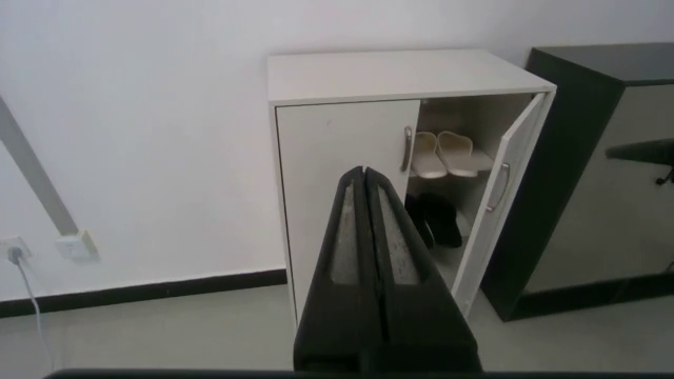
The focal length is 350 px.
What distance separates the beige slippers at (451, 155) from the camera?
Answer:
That's 753 mm.
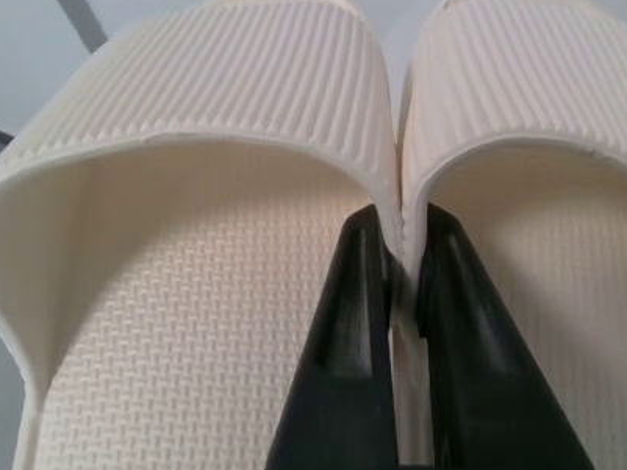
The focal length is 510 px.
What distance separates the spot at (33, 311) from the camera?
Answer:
That's 225 mm.
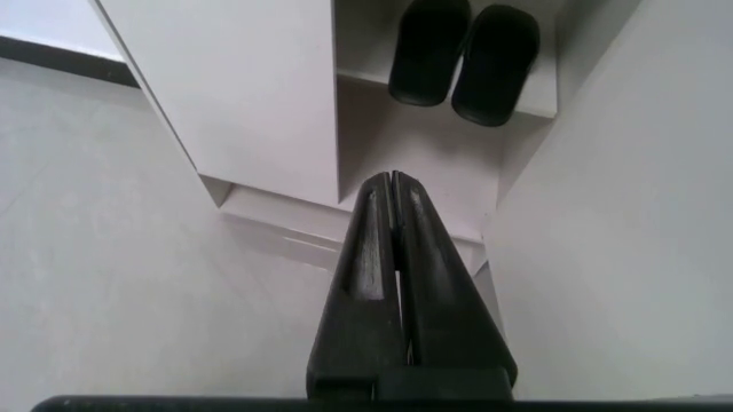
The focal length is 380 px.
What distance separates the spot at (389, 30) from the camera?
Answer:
That's 501 mm.
